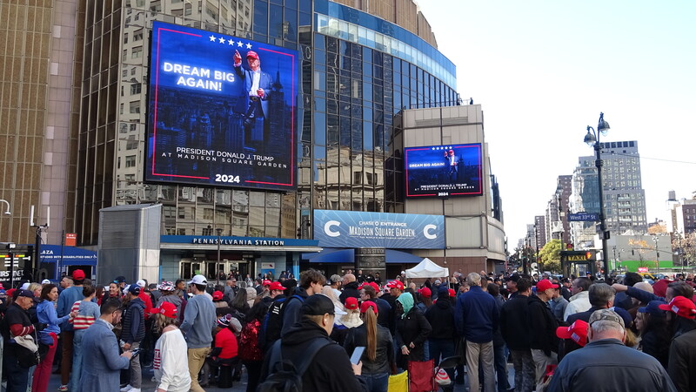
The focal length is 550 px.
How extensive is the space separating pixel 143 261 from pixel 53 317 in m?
13.6

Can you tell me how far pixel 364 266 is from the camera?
112ft

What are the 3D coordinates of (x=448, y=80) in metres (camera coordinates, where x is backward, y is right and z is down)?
(-61.41, 11.12, -12.75)

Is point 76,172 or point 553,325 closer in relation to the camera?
point 553,325

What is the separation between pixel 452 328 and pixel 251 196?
99.9 ft

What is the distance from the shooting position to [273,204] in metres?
40.5

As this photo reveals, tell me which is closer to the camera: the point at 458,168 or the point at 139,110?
the point at 139,110

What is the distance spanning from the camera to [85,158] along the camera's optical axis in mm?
39031

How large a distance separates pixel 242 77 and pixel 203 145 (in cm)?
556

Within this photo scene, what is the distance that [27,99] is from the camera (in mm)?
40344

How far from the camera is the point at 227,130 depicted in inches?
1435

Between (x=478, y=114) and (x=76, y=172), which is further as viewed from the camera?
(x=478, y=114)

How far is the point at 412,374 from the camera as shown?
8.90 meters

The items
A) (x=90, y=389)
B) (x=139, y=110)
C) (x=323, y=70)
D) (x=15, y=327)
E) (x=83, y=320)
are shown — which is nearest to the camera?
(x=90, y=389)

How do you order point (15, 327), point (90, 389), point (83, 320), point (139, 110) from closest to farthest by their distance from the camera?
point (90, 389) → point (15, 327) → point (83, 320) → point (139, 110)

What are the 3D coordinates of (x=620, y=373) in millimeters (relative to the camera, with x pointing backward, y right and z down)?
(-3635, 1786, 1160)

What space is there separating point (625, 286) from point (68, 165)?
4022cm

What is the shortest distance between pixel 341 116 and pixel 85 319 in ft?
124

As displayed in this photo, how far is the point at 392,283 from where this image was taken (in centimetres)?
1059

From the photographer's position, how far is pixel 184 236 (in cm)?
3494

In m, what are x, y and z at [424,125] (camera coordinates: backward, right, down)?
(-49.06, 6.81, -6.19)

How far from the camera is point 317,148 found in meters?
44.6

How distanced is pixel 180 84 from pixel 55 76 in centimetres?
1239
